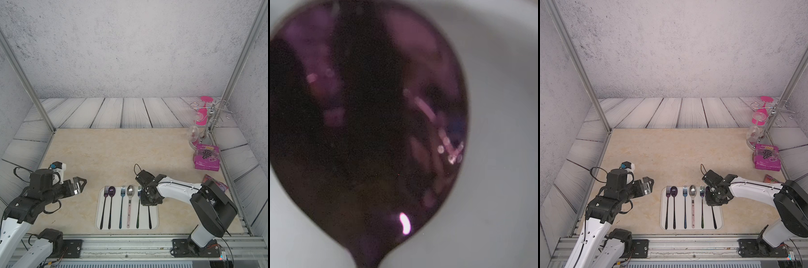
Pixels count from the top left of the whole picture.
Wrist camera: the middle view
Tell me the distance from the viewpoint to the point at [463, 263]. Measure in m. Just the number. 0.079
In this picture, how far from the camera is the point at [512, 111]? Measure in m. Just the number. 0.072
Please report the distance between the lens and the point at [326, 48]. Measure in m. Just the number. 0.063
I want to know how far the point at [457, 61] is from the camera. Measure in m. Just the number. 0.068
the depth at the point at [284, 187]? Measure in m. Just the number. 0.069
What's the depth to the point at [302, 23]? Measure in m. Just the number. 0.062
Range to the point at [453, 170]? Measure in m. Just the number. 0.072
